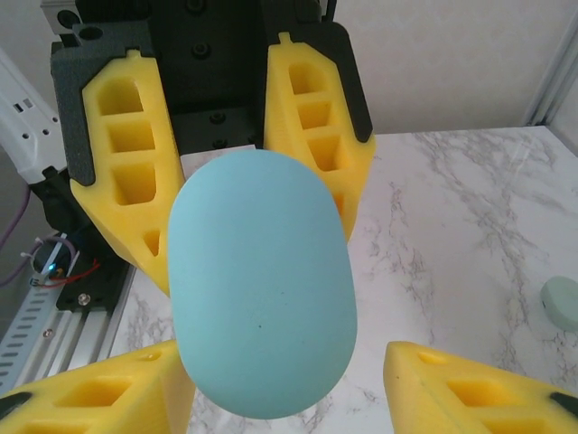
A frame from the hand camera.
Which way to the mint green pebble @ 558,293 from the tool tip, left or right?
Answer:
Right
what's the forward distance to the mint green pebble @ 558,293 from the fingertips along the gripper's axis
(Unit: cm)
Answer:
25.1 centimetres
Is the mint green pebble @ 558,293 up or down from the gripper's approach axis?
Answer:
Down
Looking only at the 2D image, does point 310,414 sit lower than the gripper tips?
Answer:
Yes
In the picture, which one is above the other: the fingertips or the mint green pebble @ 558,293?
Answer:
The mint green pebble @ 558,293
